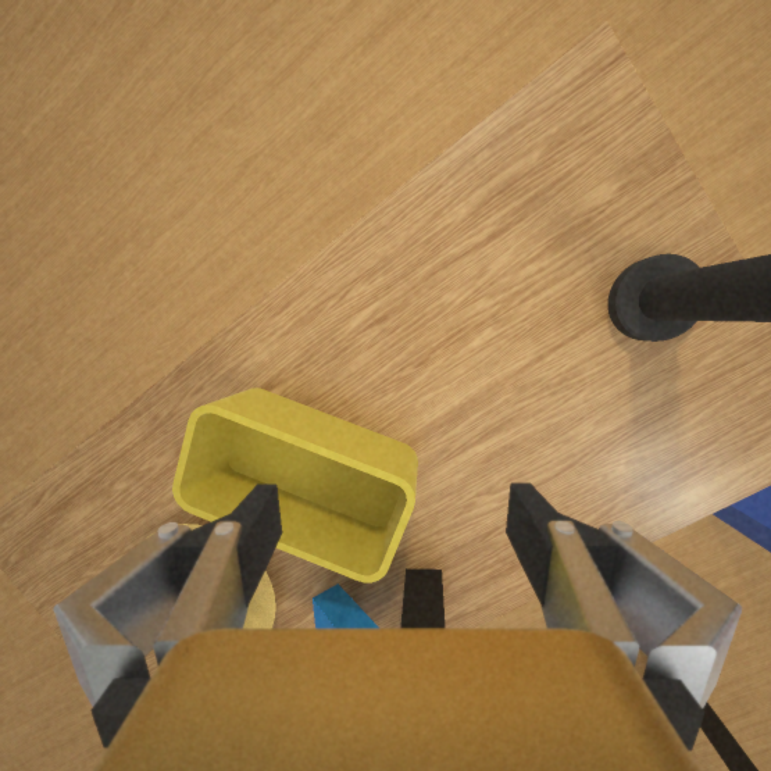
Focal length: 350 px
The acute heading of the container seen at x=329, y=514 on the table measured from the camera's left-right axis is 20 deg.
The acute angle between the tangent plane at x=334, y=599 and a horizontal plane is 90 deg.
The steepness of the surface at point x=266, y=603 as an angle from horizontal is 15 deg.
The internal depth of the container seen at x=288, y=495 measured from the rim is 9 centimetres.
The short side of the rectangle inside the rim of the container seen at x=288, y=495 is 11 centimetres.
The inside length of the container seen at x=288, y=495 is 23 centimetres.
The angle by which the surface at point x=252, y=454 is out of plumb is 90 deg.
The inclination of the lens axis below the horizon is 78 deg.
